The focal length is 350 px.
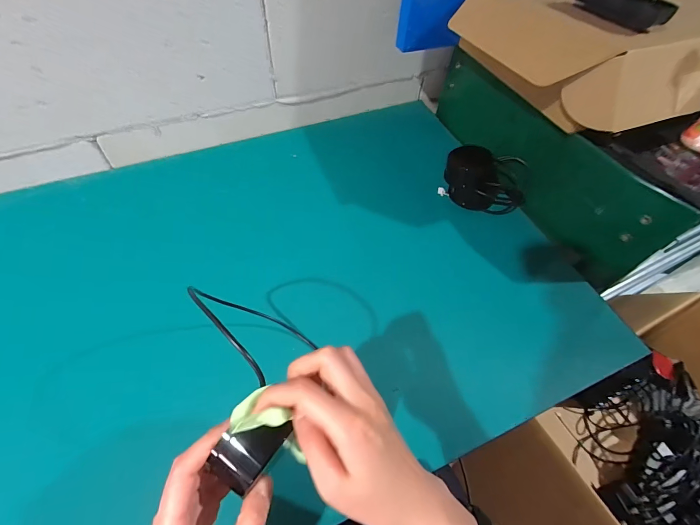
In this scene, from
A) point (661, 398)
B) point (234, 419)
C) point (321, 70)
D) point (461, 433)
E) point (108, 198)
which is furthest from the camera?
point (661, 398)

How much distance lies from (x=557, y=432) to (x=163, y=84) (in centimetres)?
106.1

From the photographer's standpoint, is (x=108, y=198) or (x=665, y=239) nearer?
(x=665, y=239)

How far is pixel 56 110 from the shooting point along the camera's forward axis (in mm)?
495

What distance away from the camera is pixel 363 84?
0.67m

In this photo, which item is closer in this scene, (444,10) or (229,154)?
(444,10)

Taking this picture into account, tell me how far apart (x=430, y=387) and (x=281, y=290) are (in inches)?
9.29

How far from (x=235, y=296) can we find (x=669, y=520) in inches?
34.61

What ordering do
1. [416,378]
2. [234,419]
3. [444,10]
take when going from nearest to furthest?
[234,419]
[416,378]
[444,10]

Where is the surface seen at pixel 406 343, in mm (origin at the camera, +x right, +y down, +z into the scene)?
(72, 103, 442)

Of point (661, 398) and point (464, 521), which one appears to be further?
point (661, 398)

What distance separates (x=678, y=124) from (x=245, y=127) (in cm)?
68.9

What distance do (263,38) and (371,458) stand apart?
0.58m

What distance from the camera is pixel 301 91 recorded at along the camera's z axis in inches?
24.92

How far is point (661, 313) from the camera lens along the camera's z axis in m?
0.96

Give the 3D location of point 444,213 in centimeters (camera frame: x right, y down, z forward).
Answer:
(15.4, -8.0, 56.9)

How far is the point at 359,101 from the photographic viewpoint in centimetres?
68.9

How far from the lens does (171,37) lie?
1.569ft

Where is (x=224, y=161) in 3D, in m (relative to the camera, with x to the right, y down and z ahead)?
(-0.219, -0.175, 0.605)

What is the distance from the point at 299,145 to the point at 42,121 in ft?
1.24

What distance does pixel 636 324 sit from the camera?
1089 millimetres

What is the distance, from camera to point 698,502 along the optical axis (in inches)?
25.19

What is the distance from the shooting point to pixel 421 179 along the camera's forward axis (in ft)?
1.97
